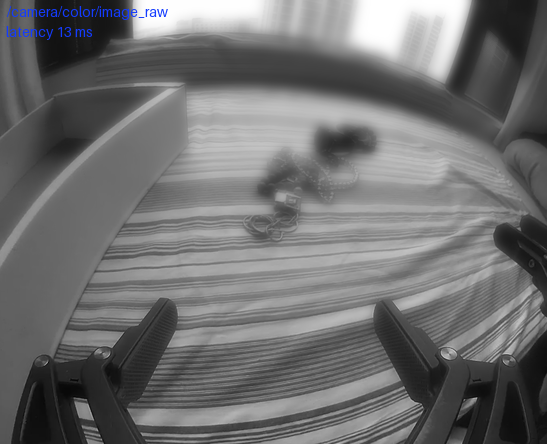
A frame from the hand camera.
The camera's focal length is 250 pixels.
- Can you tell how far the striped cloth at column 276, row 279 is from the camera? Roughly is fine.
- 9 inches
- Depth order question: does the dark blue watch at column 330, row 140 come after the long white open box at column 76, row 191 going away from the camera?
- yes
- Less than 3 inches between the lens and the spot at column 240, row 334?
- no
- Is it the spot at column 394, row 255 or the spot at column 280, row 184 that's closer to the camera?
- the spot at column 394, row 255
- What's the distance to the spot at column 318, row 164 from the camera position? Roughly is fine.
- 14 inches
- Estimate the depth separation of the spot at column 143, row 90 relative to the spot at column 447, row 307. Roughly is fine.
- 2 inches
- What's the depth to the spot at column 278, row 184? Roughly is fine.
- 12 inches
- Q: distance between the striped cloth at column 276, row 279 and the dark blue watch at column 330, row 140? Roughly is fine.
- 10 inches
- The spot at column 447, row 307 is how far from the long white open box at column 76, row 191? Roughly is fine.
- 15 inches
